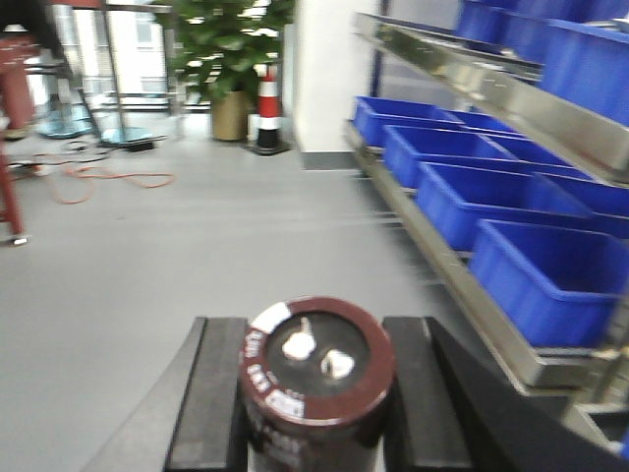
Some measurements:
The camera is separated from the shelf at pixel (462,285) by 1.39 meters.
Seen from the camera, the cylindrical capacitor at pixel (316,372) lies at a depth of 0.10 meters.
The distance between the lens and the point at (345,207) is 2.36 meters.
The distance of the cylindrical capacitor at pixel (316,372) from the shelf at pixel (462,285) is about 1.36 meters.
The real-world distance between the point at (505,77) and the point at (164,160) is approximately 2.06 meters.
